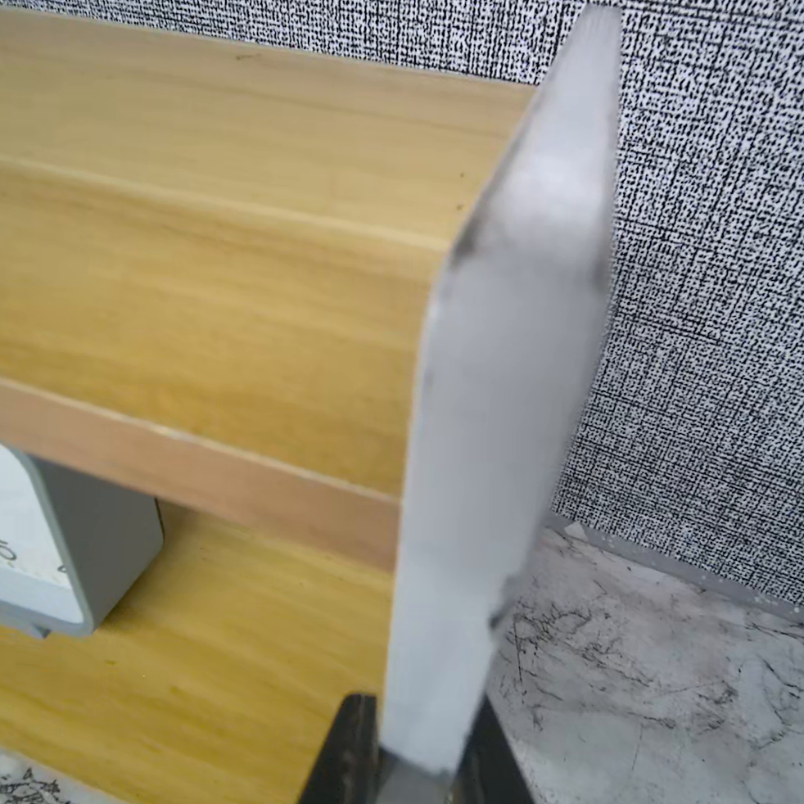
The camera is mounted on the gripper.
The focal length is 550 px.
how far is the yellow wooden shelf board at (180, 711) off the gripper centerline, left or right? 90 mm to the left or so.
How far forward along the gripper's axis does the yellow wooden shelf board at (180, 711) sit relative to the gripper's fingertips? I'd say 76 mm.
